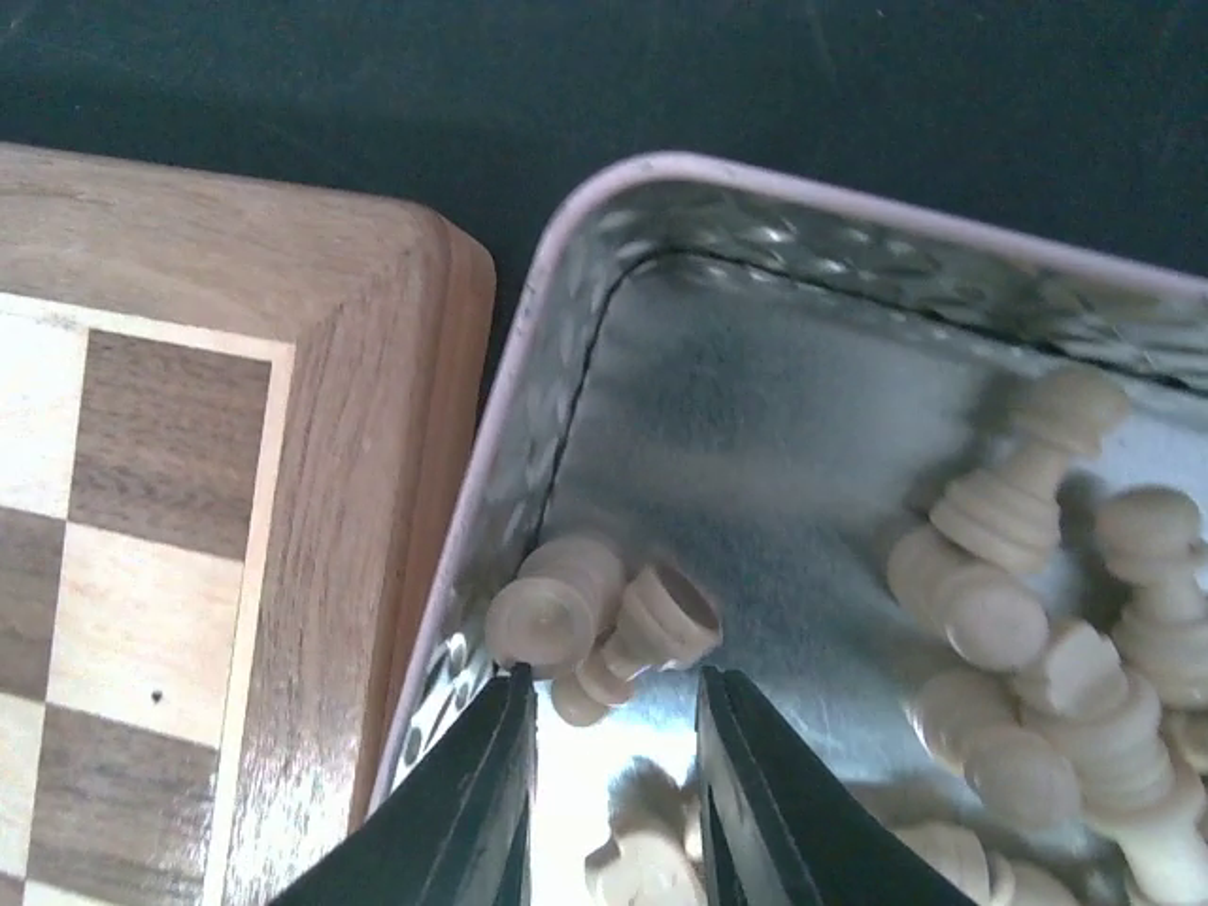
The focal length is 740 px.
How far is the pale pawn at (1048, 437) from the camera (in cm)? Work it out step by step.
Real span: about 3.2 cm
Edges: (978, 555), (1089, 369)
Span in the image = sqrt((1089 - 978)^2 + (555 - 369)^2) = 217 px
Depth = focal length * real span / span in the image = 740 * 3.2 / 217 = 10.9 cm
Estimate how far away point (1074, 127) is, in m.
0.11
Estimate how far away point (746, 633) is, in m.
0.12
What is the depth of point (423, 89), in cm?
12.4
